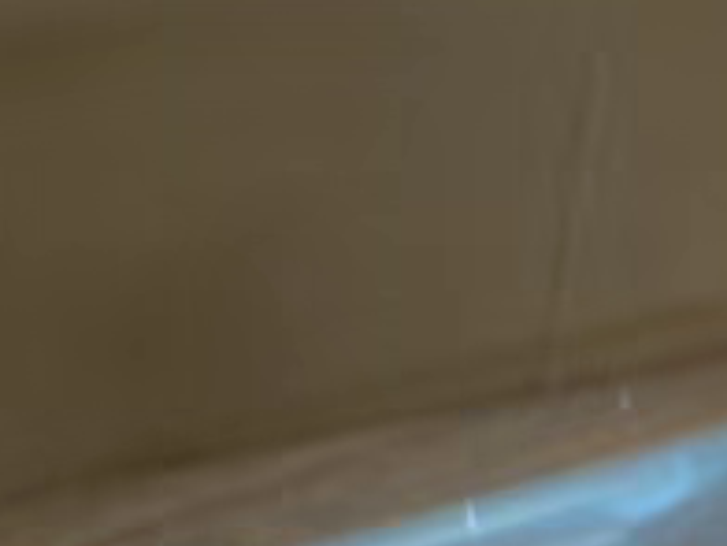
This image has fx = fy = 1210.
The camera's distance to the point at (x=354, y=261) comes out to 35.1 centimeters.
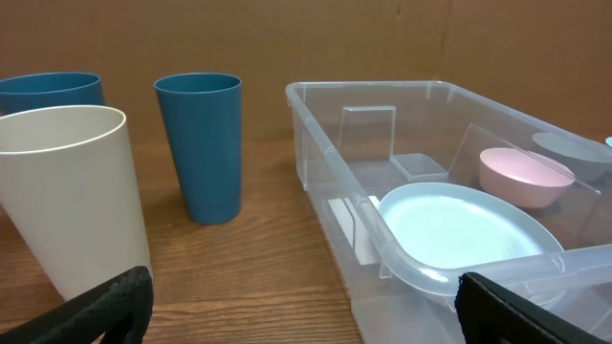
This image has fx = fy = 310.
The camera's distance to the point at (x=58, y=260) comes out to 22.0 centimeters.
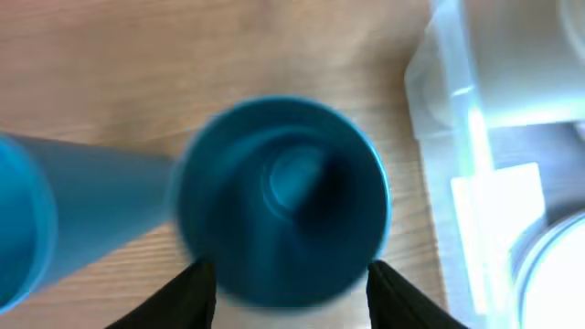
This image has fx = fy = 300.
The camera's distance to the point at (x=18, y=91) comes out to 31.8 centimeters.
